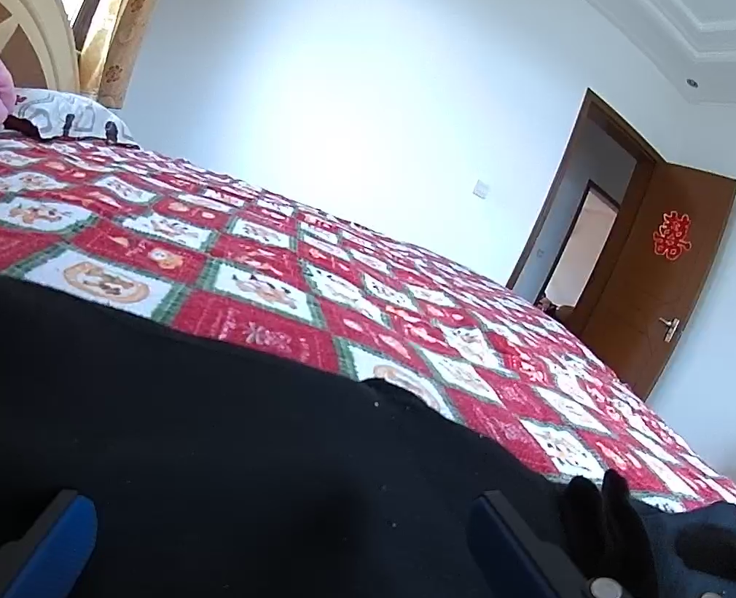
depth of the surface at [264, 455]
[A] 0.13 m
[B] 0.21 m
[A] 0.13 m
Is the distance from the camera to the surface at [404, 17] smaller than the distance from the camera to the surface at [28, 565]?
[A] No
[B] Yes
[A] No
Compare the depth of the surface at [613, 213] and the surface at [221, 171]; which is closer to the camera?
[A] the surface at [613, 213]
[B] the surface at [221, 171]
[B] the surface at [221, 171]
Which is further into the scene, the surface at [262, 132] or the surface at [173, 197]?
[A] the surface at [173, 197]
[B] the surface at [262, 132]
[B] the surface at [262, 132]
How long would a straight line from the surface at [173, 197] to the surface at [221, 171] be?
[A] 1.81 m
[B] 2.98 m
[C] 4.91 m
[D] 1.10 m
[A] 1.81 m
